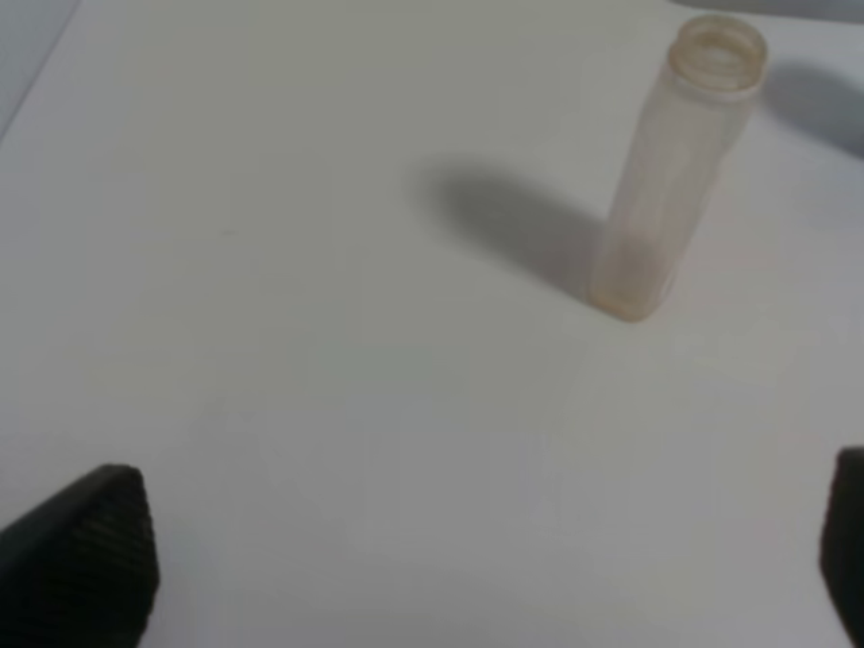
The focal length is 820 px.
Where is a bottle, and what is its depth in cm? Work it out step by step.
Position in the image: (699, 101)
Endpoints: (632, 148), (714, 184)
Span in the image = √((714 - 632)² + (184 - 148)²) = 90 px
Physical span ≈ 3.8 cm
Distance = focal length · physical span / span in the image = 820 · 3.8 / 90 = 34.6 cm
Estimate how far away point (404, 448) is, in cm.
37.2
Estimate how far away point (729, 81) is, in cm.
31.2
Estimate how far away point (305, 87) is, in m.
0.52
